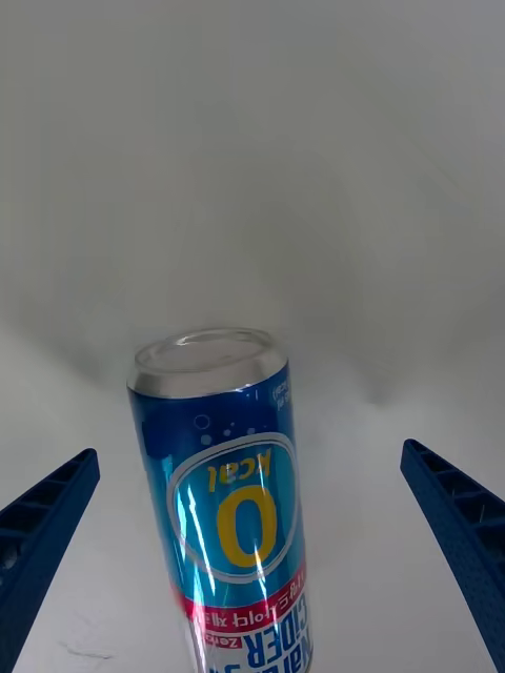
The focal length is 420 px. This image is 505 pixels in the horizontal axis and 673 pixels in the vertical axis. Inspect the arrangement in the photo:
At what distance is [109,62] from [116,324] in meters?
0.092

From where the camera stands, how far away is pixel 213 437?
116 millimetres

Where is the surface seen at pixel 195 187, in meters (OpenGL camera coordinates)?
(-0.019, 0.054, -0.146)

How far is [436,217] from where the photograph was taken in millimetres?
138

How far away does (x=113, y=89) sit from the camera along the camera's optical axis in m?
0.139

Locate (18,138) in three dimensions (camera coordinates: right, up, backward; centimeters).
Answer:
(-8.3, 7.3, -14.8)

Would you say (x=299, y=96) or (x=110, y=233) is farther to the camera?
(x=110, y=233)

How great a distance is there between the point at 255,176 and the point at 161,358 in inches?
2.90

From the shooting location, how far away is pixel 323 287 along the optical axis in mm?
150

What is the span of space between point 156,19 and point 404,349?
140 millimetres

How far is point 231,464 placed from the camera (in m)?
0.119

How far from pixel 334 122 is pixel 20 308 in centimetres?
13.9

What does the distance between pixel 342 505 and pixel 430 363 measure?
0.072 m

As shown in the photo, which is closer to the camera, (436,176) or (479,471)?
(436,176)

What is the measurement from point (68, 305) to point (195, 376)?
79mm

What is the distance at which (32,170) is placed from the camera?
5.96 inches

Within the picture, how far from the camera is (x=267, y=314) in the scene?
0.156 meters

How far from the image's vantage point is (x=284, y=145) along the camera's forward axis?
0.138 metres

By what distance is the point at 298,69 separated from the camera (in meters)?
0.130

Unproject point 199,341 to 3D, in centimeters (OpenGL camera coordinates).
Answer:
(-1.9, -0.1, -15.9)

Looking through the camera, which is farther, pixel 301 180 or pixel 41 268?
pixel 41 268
